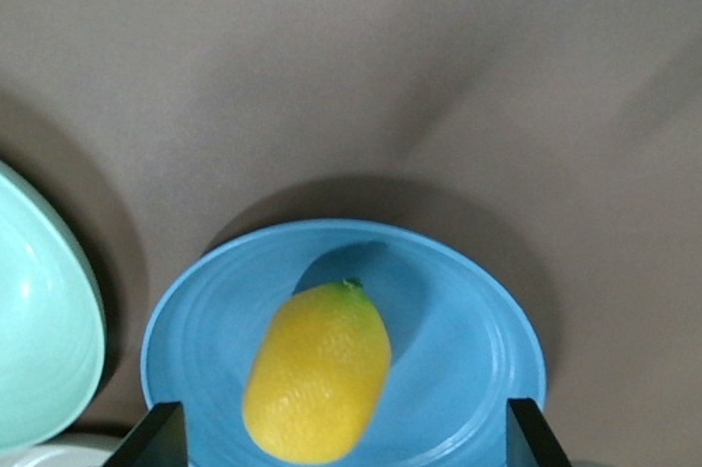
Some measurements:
What width must the gripper clear to close on the lemon, in inches? Round it. Answer: Approx. 2 inches.
Estimate the physical length of the lemon from the picture. Measure in inches. Round it. Answer: Approx. 3 inches.
From where this photo was taken, how far away is the mint-green plate, in inches? Round it. Answer: Approx. 10 inches.
Report the depth value at the lemon. Measure in inches. Round it. Answer: Approx. 9 inches.
